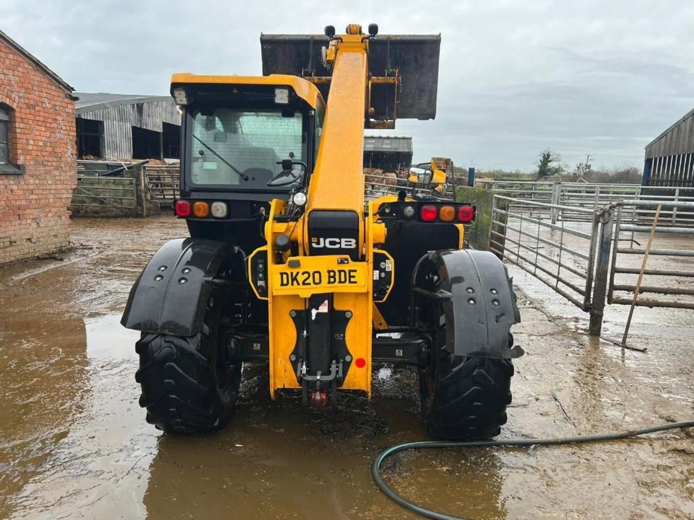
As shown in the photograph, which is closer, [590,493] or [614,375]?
[590,493]

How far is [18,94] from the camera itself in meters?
8.76

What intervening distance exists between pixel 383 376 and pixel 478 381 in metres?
1.61

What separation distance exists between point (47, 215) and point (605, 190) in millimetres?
20182

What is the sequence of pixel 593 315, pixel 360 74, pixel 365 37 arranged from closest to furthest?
pixel 360 74
pixel 365 37
pixel 593 315

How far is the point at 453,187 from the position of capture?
13336 mm

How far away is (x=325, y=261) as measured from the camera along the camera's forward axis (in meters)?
2.89

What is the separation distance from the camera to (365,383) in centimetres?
308

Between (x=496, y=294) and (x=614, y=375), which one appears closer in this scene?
(x=496, y=294)

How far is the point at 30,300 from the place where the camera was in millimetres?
6895

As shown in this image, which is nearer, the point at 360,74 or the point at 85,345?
the point at 360,74

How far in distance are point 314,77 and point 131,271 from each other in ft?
16.1

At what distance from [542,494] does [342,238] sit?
1.80m

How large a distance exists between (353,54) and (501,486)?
3381mm

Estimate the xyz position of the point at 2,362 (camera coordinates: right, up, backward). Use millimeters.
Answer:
(-3104, -926, -4742)

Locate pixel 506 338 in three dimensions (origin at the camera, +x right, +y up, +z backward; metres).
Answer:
(0.90, -0.45, -2.97)

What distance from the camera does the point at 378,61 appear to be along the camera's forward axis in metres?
6.73

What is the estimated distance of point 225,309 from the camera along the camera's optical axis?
3.73 metres

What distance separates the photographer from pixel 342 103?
368 centimetres

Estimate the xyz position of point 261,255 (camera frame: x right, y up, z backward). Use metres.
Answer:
(-0.50, 0.02, -3.10)

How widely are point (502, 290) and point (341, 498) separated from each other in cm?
149

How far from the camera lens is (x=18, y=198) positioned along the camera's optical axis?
28.9 ft

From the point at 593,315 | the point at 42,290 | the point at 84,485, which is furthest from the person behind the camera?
the point at 42,290
